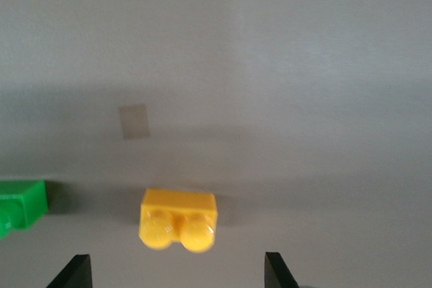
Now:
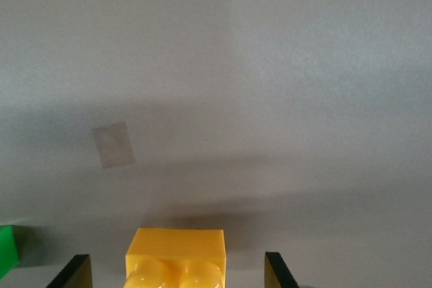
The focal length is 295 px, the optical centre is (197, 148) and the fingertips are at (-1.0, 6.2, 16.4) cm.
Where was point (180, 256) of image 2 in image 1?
[181, 209]
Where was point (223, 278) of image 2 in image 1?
[214, 227]
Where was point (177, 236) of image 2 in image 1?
[178, 196]
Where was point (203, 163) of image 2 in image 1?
[204, 142]
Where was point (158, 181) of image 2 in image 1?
[167, 153]
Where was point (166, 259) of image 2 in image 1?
[171, 210]
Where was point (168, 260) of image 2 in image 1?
[172, 211]
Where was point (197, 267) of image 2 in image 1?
[195, 218]
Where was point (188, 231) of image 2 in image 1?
[187, 193]
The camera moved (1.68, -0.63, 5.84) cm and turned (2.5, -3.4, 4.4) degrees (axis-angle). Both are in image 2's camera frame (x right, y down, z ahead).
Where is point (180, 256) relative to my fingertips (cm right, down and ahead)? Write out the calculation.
In image 1: (181, 209)
Lens distortion: small
Corrected for the turn = (181, 209) rotated by (-2.5, 3.4, -4.4) degrees = (204, 223)
Disparity in y = 223 − 256 = -33 px
Pixels from centre = 223 − 148 = 75 px
Depth = (focal length × move down − pixels from centre × move ahead) / disparity = (295 × (-0.63) − 75 × 5.84) / (-33) = (-185.85 − 438) / (-33) = -623.85 / (-33) = 18.9 cm
Right of the camera = (x − centre x) × depth / focal length = (180 − 197) × 18.9 / 295 = -1.1 cm
Down from the camera = (y − centre y) × depth / focal length = (256 − 148) × 18.9 / 295 = 6.9 cm
Offset = (right, down, depth) − fingertips = (-1.1, 6.9, 18.9) − (-1.0, 6.2, 16.4) = (-0.1, 0.7, 2.5) cm
Is that point where the fingertips would close? no
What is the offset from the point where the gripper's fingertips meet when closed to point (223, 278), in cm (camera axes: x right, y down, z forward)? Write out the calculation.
In image 1: (214, 227)
Lens distortion: small
Corrected for the turn = (214, 227) rotated by (-2.5, 3.4, -4.4) degrees = (239, 239)
Disparity in y = 239 − 278 = -39 px
Pixels from centre = 239 − 148 = 91 px
Depth = (focal length × move down − pixels from centre × move ahead) / disparity = (295 × (-0.63) − 91 × 5.84) / (-39) = (-185.85 − 531.44) / (-39) = -717.29 / (-39) = 18.4 cm
Right of the camera = (x − centre x) × depth / focal length = (223 − 197) × 18.4 / 295 = 1.6 cm
Down from the camera = (y − centre y) × depth / focal length = (278 − 148) × 18.4 / 295 = 8.1 cm
Offset = (right, down, depth) − fingertips = (1.6, 8.1, 18.4) − (-1.0, 6.2, 16.4) = (2.6, 1.9, 2.0) cm
Is that point where the fingertips would close? no
